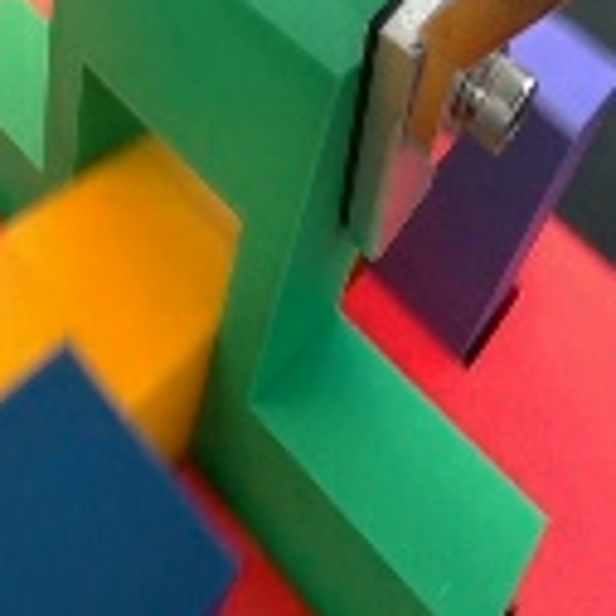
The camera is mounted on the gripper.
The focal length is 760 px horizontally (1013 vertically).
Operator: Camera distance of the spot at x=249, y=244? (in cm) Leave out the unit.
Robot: 12.1
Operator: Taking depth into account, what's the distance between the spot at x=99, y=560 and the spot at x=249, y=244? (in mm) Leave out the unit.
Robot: 52
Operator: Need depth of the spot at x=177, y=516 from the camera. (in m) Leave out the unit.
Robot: 0.085
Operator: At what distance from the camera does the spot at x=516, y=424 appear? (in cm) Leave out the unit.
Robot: 18.8
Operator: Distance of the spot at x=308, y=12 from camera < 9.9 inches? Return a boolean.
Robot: True
